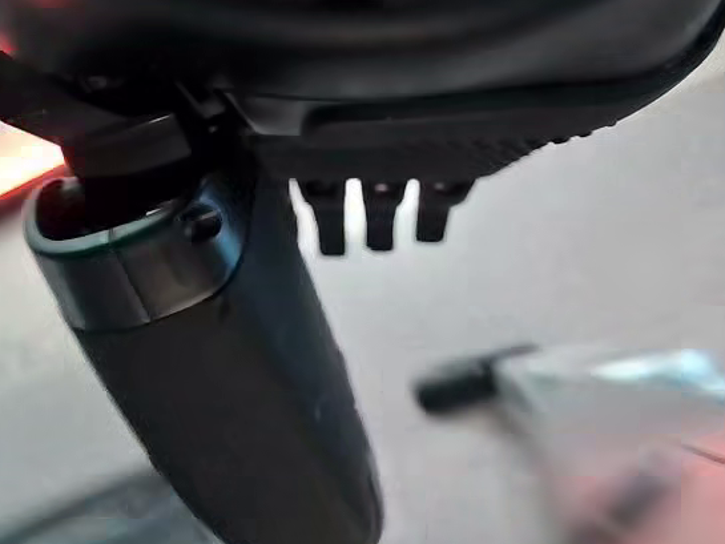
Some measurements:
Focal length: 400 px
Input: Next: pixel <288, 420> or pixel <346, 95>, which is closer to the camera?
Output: Pixel <346, 95> is closer.
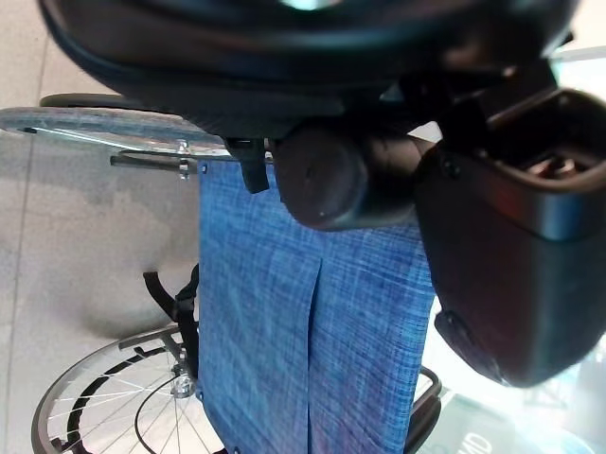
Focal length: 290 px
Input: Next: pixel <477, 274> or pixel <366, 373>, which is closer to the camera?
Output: Pixel <477, 274> is closer.
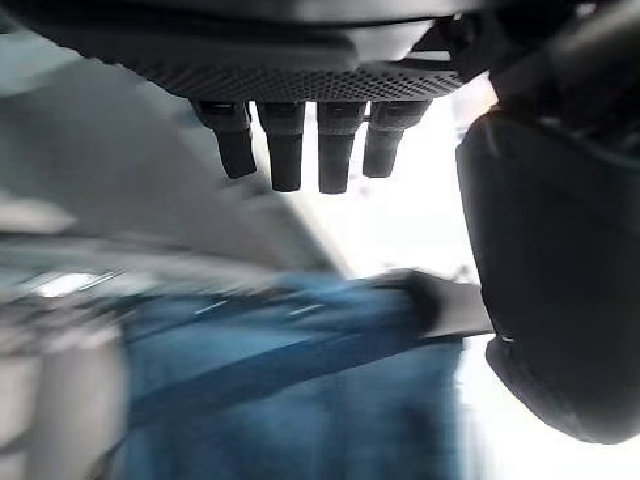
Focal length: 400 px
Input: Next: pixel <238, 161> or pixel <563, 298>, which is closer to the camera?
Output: Pixel <563, 298> is closer.
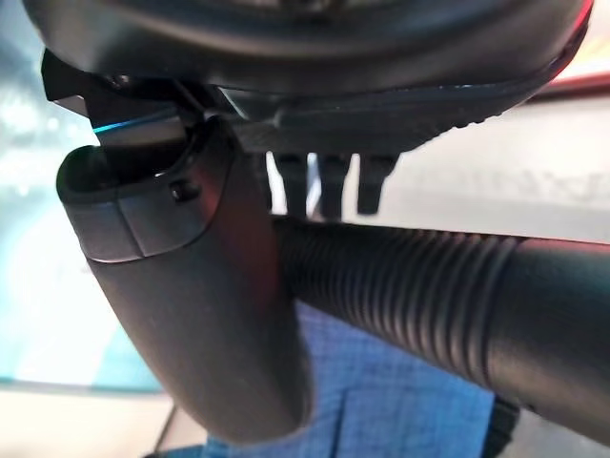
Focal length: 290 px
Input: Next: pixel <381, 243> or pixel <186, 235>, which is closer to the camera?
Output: Pixel <186, 235> is closer.
